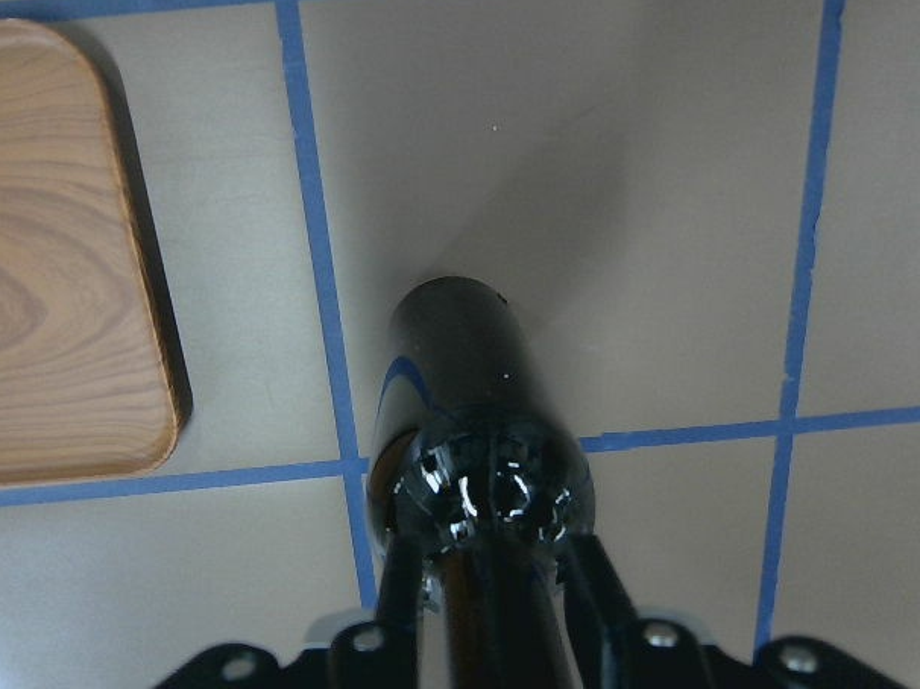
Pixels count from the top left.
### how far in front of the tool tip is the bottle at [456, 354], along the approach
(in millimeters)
104 mm

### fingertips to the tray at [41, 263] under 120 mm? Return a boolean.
false

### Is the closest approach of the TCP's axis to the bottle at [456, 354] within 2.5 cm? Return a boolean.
false

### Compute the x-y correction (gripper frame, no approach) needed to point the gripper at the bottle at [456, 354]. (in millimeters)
7 mm to the left, 36 mm up

